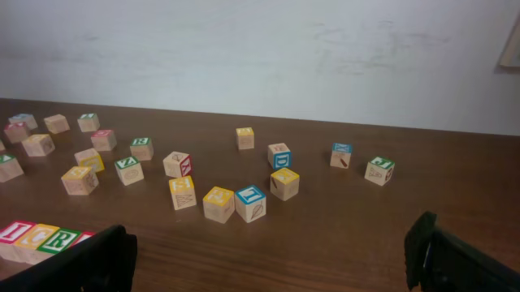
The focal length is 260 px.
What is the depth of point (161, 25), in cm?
59.3
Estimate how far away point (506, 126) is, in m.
0.543
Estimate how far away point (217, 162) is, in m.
0.467
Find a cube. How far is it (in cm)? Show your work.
Pixel: (249, 197)
Edges: (245, 188), (256, 218)
Size in the image = √((256 - 245)² + (218 - 188)²) = 32 px
Actual size ≈ 4.0 cm
Distance from the camera = focal length · actual size / size in the image = 260 · 4.0 / 32 = 32.5 cm
